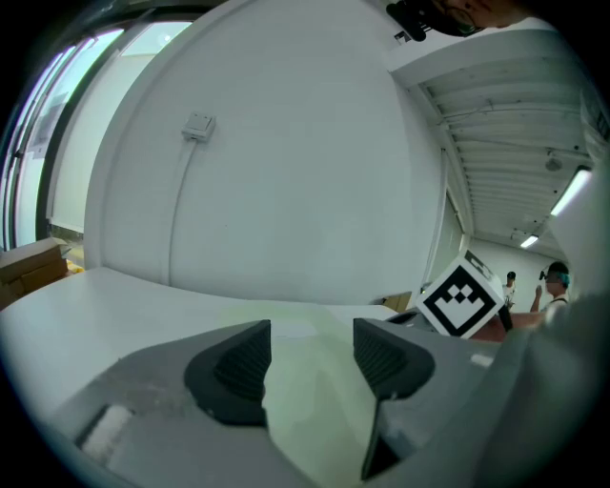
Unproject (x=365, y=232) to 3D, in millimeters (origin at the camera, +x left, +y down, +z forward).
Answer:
(-286, -79, 698)

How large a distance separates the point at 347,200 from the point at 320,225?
17.5cm

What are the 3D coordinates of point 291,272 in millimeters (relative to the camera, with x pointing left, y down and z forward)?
(69, 95, 550)

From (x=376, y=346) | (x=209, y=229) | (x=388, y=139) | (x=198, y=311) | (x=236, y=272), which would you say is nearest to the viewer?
(x=376, y=346)

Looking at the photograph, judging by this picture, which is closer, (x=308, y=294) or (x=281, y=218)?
(x=281, y=218)

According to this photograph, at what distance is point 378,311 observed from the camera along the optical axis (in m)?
0.564

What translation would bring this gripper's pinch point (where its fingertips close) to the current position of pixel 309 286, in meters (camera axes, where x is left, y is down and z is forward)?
(0.007, 0.112, 0.489)

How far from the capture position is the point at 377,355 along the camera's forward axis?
0.061 meters

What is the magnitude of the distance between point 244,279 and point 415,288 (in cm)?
146.0

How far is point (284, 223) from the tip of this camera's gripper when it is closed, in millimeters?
431

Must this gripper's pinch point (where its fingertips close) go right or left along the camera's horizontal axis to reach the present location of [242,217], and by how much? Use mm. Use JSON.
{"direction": "left", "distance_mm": 224}

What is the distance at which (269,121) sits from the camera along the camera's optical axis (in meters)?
0.400

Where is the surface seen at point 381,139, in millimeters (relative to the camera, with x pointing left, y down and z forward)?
(-403, -601, 638)

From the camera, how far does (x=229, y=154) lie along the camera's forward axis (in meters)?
0.377

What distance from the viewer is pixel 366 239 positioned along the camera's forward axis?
71.0 cm

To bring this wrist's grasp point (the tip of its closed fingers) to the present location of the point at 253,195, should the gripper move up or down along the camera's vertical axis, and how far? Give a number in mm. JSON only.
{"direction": "up", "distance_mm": 224}

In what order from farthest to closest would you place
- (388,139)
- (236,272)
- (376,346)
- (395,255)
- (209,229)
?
(395,255), (388,139), (236,272), (209,229), (376,346)

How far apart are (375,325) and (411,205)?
111.2 cm

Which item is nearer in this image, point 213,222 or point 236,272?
point 213,222

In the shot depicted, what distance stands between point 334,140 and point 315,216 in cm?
34.3

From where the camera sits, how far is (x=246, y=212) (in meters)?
0.441

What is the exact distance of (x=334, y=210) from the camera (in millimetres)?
589

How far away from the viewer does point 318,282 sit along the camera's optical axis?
619mm

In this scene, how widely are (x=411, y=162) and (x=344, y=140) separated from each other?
0.640m

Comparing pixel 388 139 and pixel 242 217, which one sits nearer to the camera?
pixel 242 217

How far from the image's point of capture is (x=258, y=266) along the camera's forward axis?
48.9cm

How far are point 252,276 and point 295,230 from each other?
0.762ft
